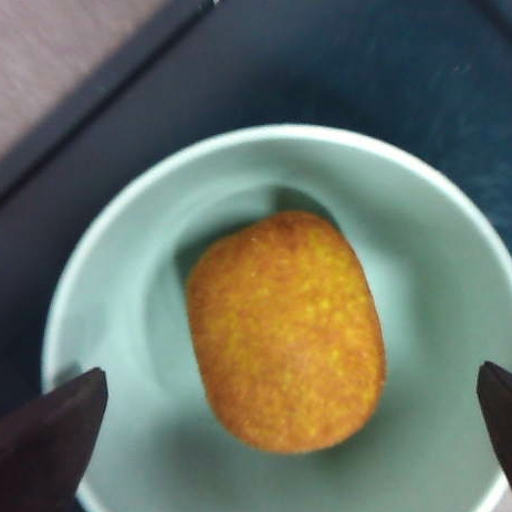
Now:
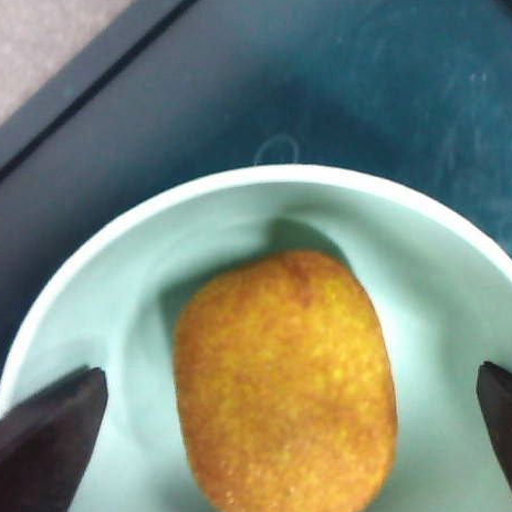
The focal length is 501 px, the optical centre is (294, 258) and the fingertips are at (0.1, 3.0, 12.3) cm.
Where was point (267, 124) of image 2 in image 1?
[275, 114]
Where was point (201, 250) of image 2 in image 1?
[209, 216]
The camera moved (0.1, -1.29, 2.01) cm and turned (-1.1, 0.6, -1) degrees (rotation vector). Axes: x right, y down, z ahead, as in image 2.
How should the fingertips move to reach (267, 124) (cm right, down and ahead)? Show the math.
Same point in image 1: (275, 114)
Lens distortion: small
Without the rotation = (275, 114) rotated by (1.1, -0.6, 1) degrees = (272, 103)
Parallax in y = 103 - 124 = -21 px
Pixels from centre = 103 - 258 = -155 px
Depth = (focal length · move down - pixels from centre · move ahead) / parallax = (501 · (-1.29) - (-155) · 2.01) / (-21) = (-646.29 - (-311.55)) / (-21) = -334.74 / (-21) = 15.9 cm
Right of the camera = (x - centre x) · depth / focal length = (267 - 294) · 15.9 / 501 = -0.9 cm
Down from the camera = (y - centre y) · depth / focal length = (124 - 258) · 15.9 / 501 = -4.3 cm
From the fingertips = (right, down, depth) - fingertips = (-0.9, -4.3, 15.9) - (0.1, 3.0, 12.3) = (-1.0, -7.3, 3.6) cm
Between the fingers? no
